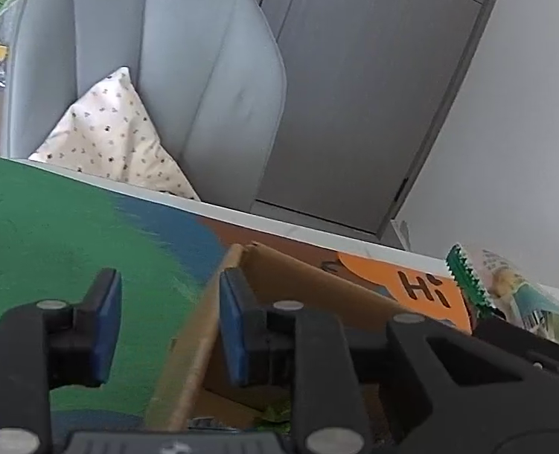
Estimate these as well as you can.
the depth at pixel (466, 64)? Measure in cm. No need to be exact. Tell me briefly. -> Roughly 187 cm from the viewpoint.
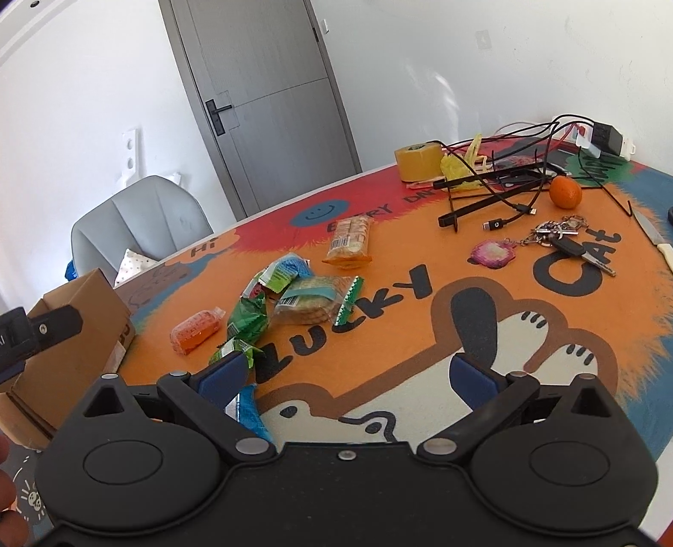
the depth at pixel (511, 254)? Measure in cm. No need to be exact. Tell me briefly. -> Roughly 26 cm from the viewpoint.
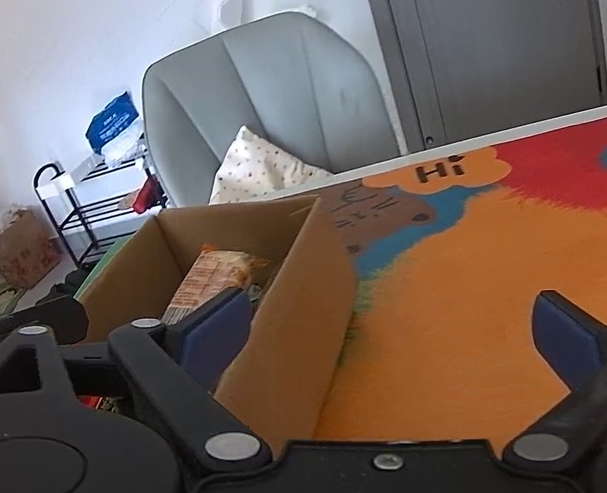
the depth at pixel (298, 97)? Measure in cm. No need to be exact. Tell me briefly. -> Roughly 99 cm from the viewpoint.
